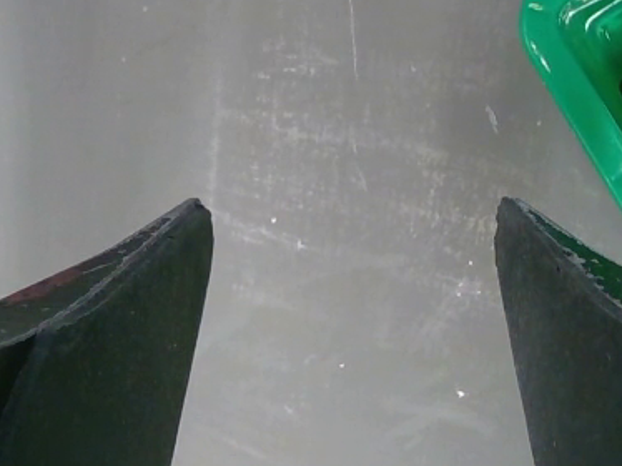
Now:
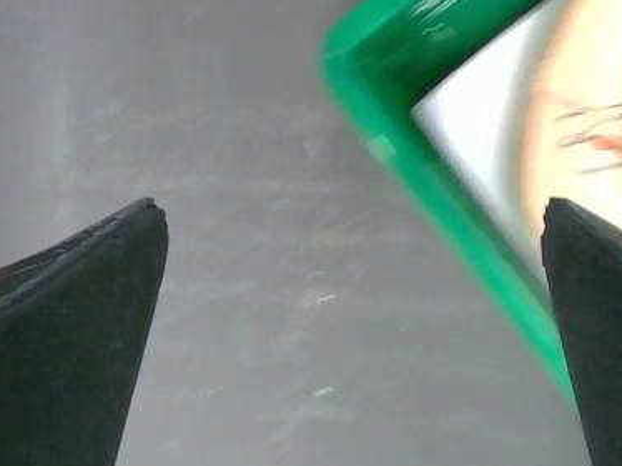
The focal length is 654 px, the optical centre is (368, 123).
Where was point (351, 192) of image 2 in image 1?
[530, 175]
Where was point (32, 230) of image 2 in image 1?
[185, 161]
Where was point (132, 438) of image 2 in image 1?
[255, 392]
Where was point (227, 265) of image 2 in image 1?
[376, 233]
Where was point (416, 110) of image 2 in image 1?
out of view
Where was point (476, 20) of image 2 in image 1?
out of view
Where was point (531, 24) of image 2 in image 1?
out of view
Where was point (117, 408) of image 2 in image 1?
on the gripper
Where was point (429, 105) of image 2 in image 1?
out of view
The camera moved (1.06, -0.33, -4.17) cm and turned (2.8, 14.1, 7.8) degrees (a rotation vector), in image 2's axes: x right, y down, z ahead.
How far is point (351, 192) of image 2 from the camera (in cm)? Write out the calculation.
Match in image 1: (530, 175)
Lens distortion: small
Corrected for the turn = (530, 175) rotated by (-2.8, -14.1, -7.8) degrees = (374, 194)
Parallax in x = 374 − 351 = 23 px
Pixels from centre = 374 − 368 = 6 px
Depth = (focal length × move right − pixels from centre × move ahead) / parallax = (654 × 1.06 − 6 × (-4.17)) / 23 = (693.24 − (-25.02)) / 23 = 718.26 / 23 = 31.2 cm
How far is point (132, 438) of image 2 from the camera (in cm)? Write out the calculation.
Match in image 1: (255, 392)
Lens distortion: small
Corrected for the turn = (255, 392) rotated by (-2.8, -14.1, -7.8) degrees = (119, 477)
Parallax in y = 477 − 438 = 39 px
Pixels from centre = 477 − 123 = 354 px
Depth = (focal length × move down − pixels from centre × move ahead) / parallax = (654 × (-0.33) − 354 × (-4.17)) / 39 = (-215.82 − (-1476.18)) / 39 = 1260.36 / 39 = 32.3 cm
